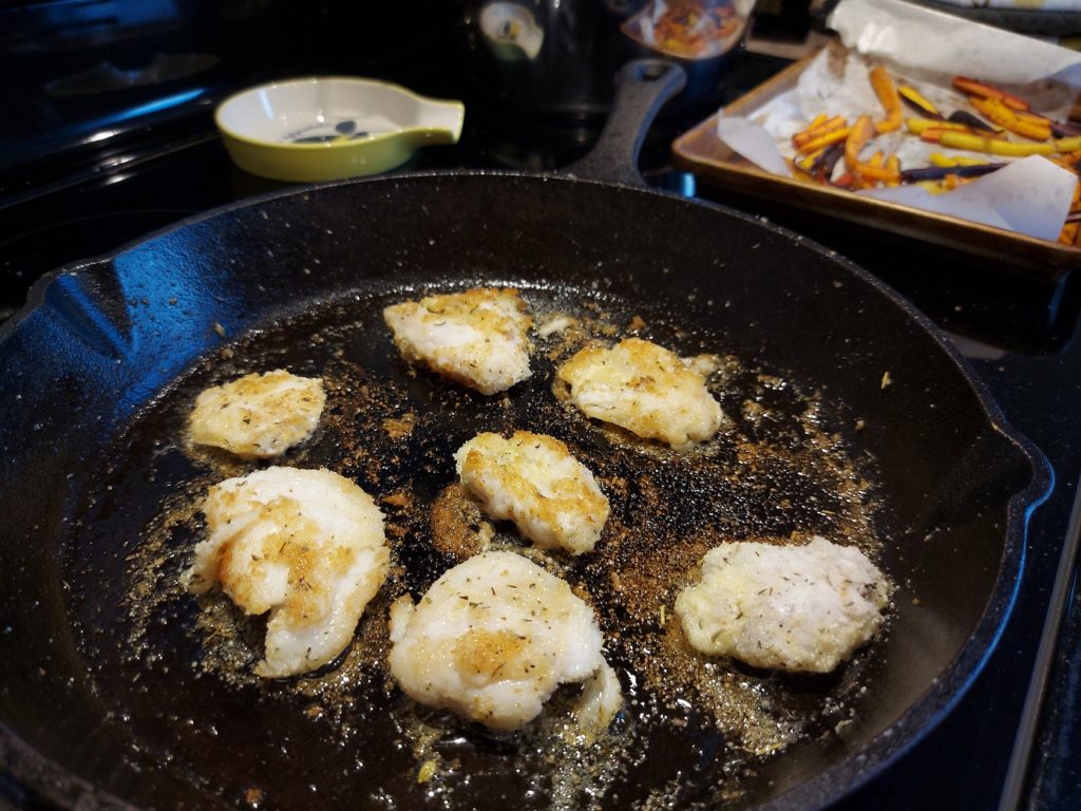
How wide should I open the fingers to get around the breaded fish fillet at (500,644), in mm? 54mm, roughly.
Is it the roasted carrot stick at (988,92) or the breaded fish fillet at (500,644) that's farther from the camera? The roasted carrot stick lies farther out.
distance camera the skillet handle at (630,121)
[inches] Close to 17.3in.
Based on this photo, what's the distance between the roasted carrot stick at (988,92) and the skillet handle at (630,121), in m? I get 0.293m.
